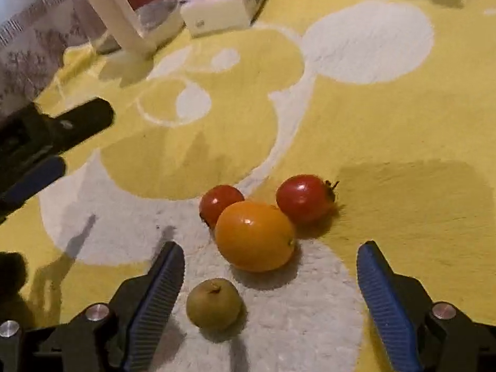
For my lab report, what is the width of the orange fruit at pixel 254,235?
1.7 inches

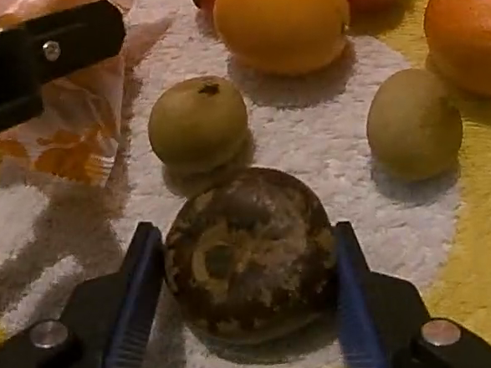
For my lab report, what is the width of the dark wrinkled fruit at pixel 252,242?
1.5 inches

